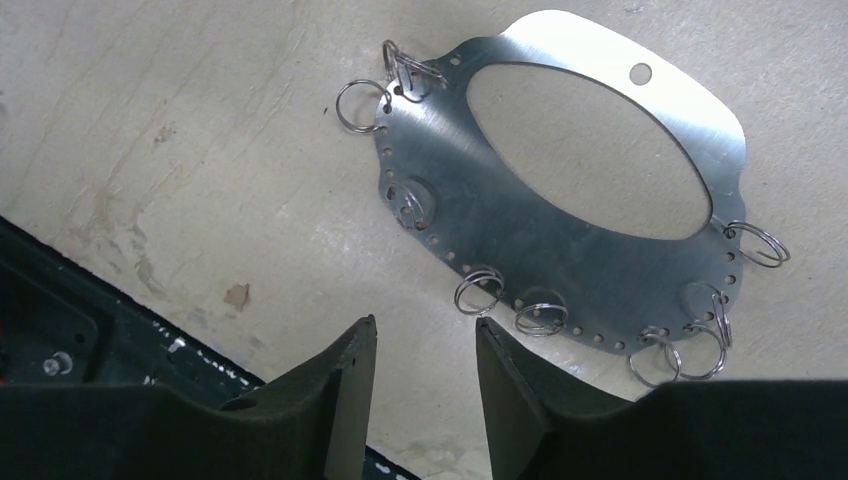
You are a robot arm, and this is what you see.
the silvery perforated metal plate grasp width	113 millimeters.
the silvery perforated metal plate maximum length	163 millimeters.
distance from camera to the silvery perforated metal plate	189 millimeters.
